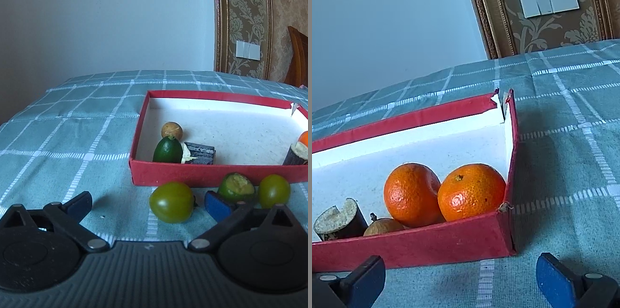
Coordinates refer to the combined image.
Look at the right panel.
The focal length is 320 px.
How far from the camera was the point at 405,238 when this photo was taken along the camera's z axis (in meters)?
0.16

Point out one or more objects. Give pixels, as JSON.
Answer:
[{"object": "small brown fruit", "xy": [382, 227]}]

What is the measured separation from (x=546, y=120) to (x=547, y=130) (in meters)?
0.02

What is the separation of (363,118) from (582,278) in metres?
0.48

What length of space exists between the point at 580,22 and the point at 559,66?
46.3 cm

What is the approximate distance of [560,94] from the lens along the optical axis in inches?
14.51

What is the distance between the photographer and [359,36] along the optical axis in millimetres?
815

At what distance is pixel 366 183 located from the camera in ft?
0.96

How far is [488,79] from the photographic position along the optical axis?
1.647 feet

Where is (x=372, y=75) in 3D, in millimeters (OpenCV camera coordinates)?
(-267, -230, 865)

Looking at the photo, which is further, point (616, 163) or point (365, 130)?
point (365, 130)

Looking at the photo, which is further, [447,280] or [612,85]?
[612,85]

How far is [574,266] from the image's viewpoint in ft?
0.50

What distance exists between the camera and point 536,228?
0.18m

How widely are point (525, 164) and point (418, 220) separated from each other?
0.10 m

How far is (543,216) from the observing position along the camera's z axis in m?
0.19

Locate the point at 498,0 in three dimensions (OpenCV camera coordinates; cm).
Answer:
(8.6, -40.6, 76.3)

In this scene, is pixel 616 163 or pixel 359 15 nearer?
pixel 616 163
